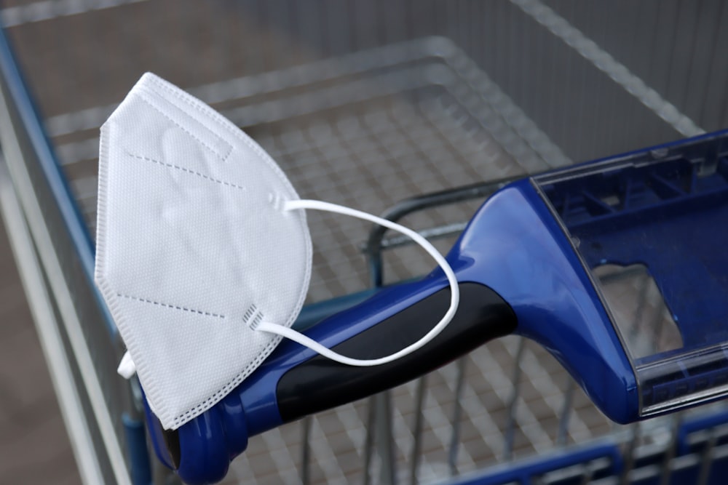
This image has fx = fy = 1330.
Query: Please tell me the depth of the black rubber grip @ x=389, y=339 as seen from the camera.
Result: Approx. 59.2cm.
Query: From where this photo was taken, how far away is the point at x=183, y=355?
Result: Approx. 57.1cm.
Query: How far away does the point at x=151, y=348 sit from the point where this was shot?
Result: Approx. 56.4cm.
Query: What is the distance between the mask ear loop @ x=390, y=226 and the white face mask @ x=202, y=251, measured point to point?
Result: Approx. 9.7cm.
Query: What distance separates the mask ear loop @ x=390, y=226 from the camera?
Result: Approx. 63.8cm.
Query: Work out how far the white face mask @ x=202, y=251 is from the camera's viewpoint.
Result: Approx. 59.1cm.
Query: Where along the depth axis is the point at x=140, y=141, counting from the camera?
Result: Approx. 60.8cm.
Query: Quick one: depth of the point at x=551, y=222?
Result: Approx. 61.0cm.
